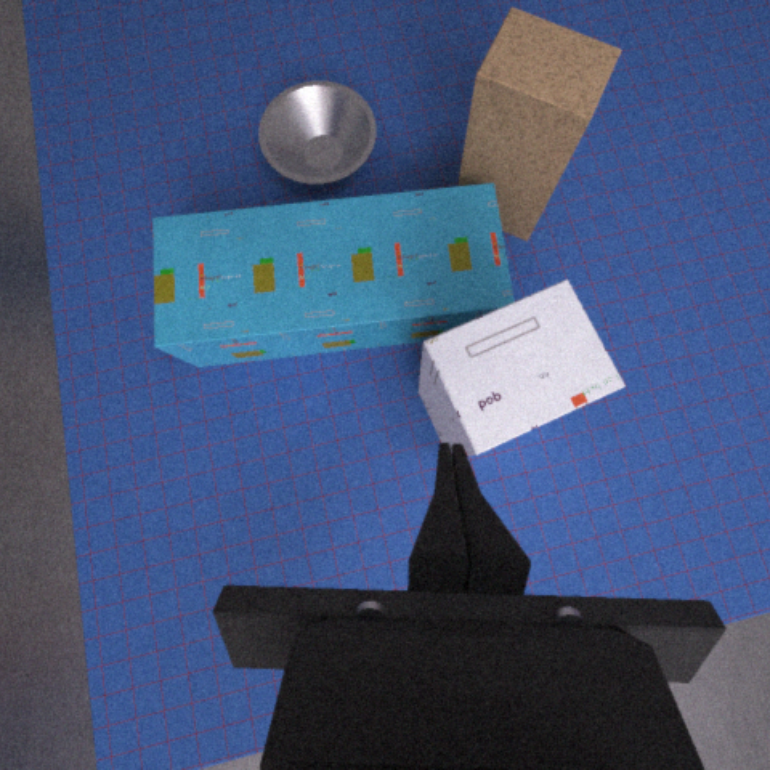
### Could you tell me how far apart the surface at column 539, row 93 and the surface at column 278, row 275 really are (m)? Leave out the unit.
0.18

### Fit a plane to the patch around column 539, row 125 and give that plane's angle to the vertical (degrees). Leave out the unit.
0

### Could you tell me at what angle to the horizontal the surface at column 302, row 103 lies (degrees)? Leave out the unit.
44

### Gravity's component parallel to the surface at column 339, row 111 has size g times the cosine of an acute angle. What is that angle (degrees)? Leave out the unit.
47

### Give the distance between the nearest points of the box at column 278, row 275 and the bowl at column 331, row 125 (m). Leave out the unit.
0.03

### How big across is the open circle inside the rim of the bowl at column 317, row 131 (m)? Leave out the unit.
0.08

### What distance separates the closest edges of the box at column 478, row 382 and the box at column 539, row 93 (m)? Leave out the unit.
0.09

